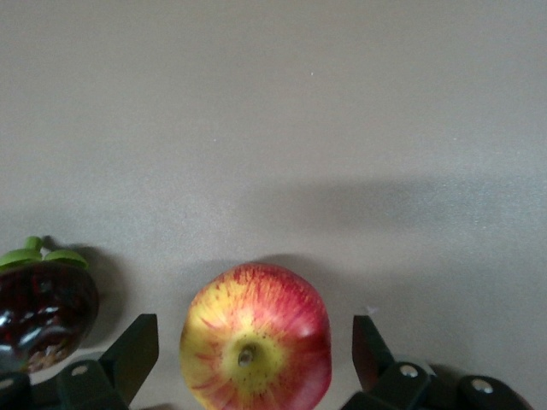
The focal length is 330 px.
Depth-wise, of the dark mangosteen at (38, 304) and point (284, 260), the nearer is the dark mangosteen at (38, 304).
Depth-wise, of point (55, 247) and the apple at (255, 337), the nearer is the apple at (255, 337).
Depth-wise, of point (118, 270) and point (221, 351), the nearer is point (221, 351).
The distance of the apple at (255, 337) from point (61, 262) is about 12 centimeters.
Taking depth into account, point (362, 283) and the dark mangosteen at (38, 304) are 17 centimeters apart.
Point (362, 283) appears at a camera distance of 20 centimeters.
The segment joining point (510, 336) and point (221, 351) has a length of 17 centimeters.
